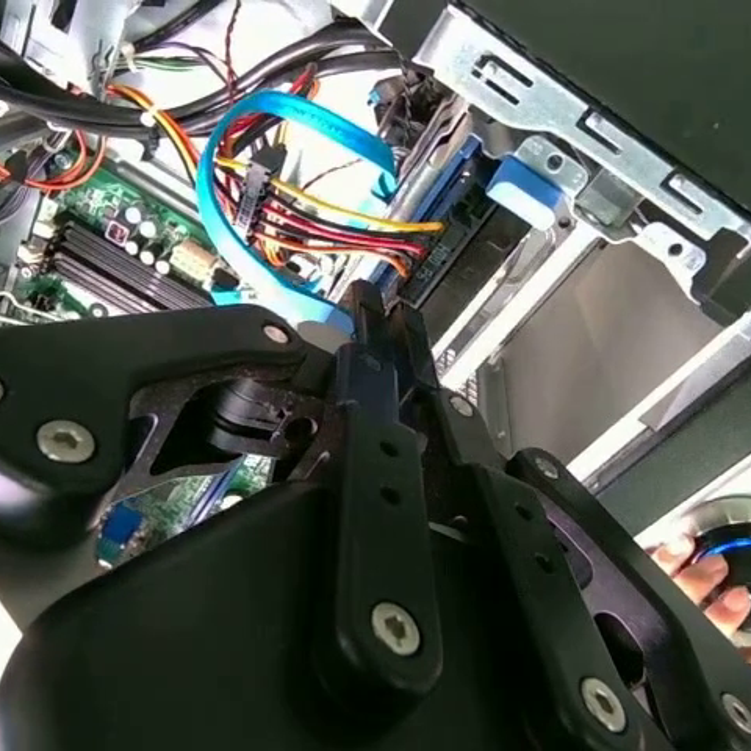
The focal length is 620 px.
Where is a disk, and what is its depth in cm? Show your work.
Pixel: (531, 176)
Endpoints: (518, 217), (544, 178)
Size in the image = sqrt((544 - 518)^2 + (217 - 178)^2) = 47 px
Real size: about 1.1 cm
Distance = focal length * real size / size in the image = 620 * 1.1 / 47 = 14.5 cm
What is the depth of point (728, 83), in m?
0.115
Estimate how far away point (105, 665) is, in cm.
5.6
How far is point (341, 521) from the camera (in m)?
0.076
